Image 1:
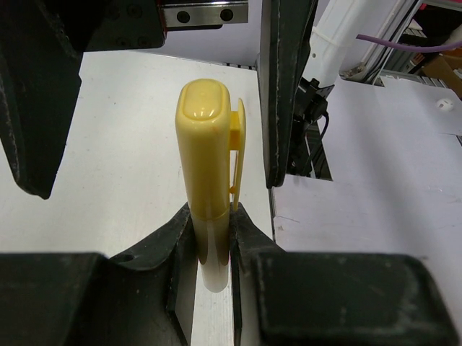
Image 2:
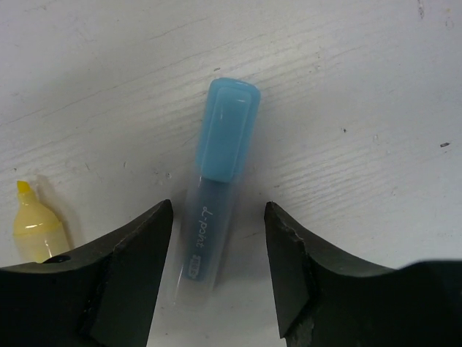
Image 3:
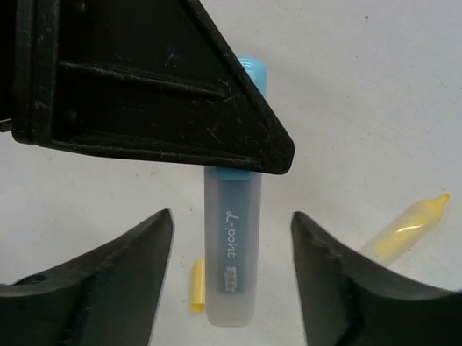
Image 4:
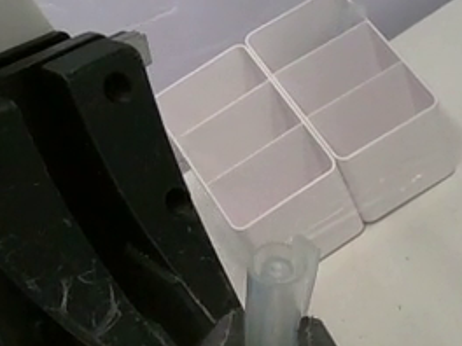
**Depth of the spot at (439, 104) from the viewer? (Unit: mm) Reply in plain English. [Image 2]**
About 139 mm.

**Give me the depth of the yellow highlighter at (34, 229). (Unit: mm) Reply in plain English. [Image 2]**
Depth: 140 mm.

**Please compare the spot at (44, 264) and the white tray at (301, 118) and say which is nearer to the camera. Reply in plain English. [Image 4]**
It looks like the spot at (44, 264) is nearer.

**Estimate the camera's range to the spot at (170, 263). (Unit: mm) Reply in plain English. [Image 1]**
Around 69 mm.

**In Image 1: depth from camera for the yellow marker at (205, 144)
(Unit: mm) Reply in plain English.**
The yellow marker at (205, 144) sits about 73 mm away.

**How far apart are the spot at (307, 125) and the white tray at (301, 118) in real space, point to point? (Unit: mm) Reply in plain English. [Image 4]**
My estimate is 9 mm.

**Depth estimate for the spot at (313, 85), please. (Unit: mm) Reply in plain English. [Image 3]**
397 mm.

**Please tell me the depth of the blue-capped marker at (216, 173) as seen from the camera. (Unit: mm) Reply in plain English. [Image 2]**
It's 130 mm away.

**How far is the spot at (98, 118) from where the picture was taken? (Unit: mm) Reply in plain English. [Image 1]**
Roughly 527 mm.

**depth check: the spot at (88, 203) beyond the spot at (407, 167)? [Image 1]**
No

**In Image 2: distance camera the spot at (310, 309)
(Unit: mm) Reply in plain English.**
Looks like 71 mm.

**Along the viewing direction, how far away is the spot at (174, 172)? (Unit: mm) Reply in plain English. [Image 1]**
It's 483 mm away.

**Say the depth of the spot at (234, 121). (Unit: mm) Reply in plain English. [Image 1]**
It's roughly 79 mm from the lens.

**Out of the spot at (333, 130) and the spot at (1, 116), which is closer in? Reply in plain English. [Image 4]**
The spot at (1, 116) is nearer.

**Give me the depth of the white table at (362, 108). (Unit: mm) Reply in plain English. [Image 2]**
Close to 139 mm.

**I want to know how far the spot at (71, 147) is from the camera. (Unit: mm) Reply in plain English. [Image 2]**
It's about 144 mm away.

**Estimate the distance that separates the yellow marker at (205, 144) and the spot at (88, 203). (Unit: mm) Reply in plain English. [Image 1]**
It comes to 404 mm.

